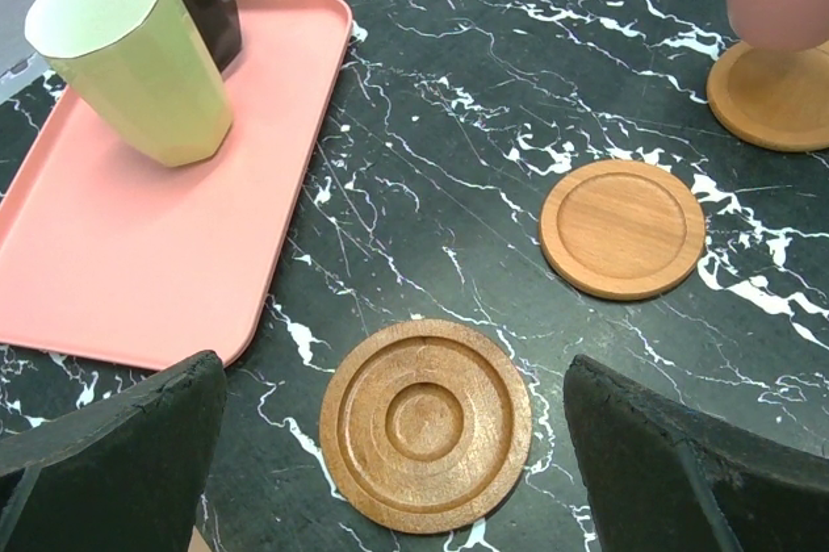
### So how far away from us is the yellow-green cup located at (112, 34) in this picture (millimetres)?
297 millimetres from the camera.

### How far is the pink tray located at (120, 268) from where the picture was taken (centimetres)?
The pink tray located at (120, 268) sits about 37.2 centimetres away.

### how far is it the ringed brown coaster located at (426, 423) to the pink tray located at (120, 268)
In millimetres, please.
Around 229 millimetres.

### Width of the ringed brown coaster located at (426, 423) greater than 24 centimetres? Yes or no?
No.

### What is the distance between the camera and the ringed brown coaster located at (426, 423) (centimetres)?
Somewhere near 29.5 centimetres.

